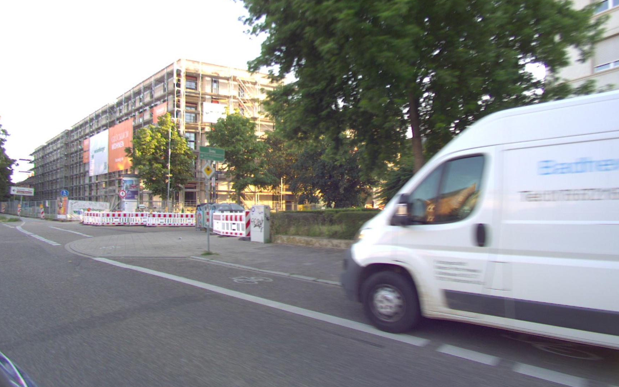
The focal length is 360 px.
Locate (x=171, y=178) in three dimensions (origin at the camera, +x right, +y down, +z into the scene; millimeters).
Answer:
(-12333, -1316, 31671)

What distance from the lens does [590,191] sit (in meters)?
2.99

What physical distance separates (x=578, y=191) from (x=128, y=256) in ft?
34.5

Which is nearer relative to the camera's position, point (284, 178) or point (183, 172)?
point (183, 172)

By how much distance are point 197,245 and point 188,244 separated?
0.79 meters

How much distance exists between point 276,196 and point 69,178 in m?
51.1

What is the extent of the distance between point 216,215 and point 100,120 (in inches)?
1763

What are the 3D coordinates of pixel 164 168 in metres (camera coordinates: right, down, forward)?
(-13.04, -2.13, 31.83)

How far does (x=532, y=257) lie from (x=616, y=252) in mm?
570

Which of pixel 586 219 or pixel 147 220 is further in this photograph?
pixel 147 220

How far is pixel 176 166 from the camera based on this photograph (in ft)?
104

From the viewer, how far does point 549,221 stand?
3130 millimetres

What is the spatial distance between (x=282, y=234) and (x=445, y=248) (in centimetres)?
1051

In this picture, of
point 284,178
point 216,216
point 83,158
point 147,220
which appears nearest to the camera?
point 216,216

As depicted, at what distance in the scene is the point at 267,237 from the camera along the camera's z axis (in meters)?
13.8

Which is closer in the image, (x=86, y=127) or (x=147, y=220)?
(x=147, y=220)

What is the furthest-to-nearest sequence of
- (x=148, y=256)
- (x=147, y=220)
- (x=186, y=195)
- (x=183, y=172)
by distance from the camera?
1. (x=186, y=195)
2. (x=183, y=172)
3. (x=147, y=220)
4. (x=148, y=256)

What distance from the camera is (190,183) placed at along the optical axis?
39405 mm

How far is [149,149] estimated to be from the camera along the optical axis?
99.3 feet

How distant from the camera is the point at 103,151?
5090cm

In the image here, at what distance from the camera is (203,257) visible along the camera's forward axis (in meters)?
10.3

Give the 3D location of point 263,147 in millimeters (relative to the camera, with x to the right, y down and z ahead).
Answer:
(-3165, -3054, 24568)

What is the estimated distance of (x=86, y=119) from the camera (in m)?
61.3
